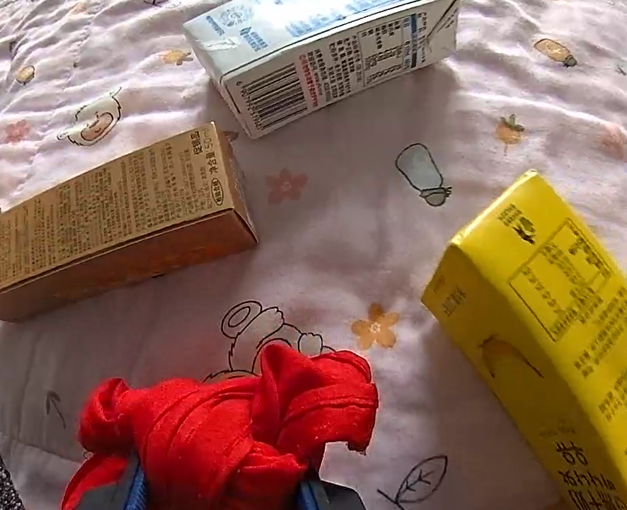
Prompt: Tell me the distance from the viewpoint to pixel (122,73). No need to be exact. Tell me briefly.
Response: Maybe 215 mm.

Prompt: What's the distance from my viewpoint to pixel (364,106)? No need to be exact. Tell me briefly.
Response: Roughly 183 mm.

Prompt: Compute the depth of pixel (348,183) in camera coordinates. No need to be exact. Tell me briefly.
Response: Depth: 169 mm.

Prompt: What's the camera depth reading for pixel (370,244)? No need to be exact. Tell me briefly.
Response: Looks like 159 mm.

